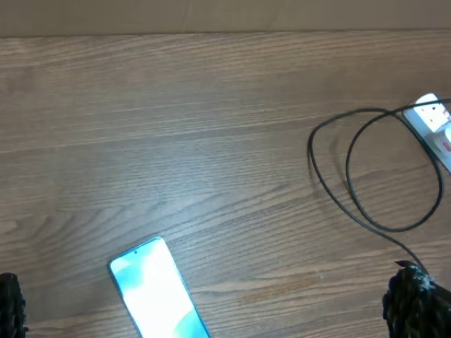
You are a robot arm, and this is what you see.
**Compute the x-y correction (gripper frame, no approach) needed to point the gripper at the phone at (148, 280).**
left: 5.8 centimeters, then down: 25.2 centimeters

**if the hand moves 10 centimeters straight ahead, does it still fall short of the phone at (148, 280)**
yes

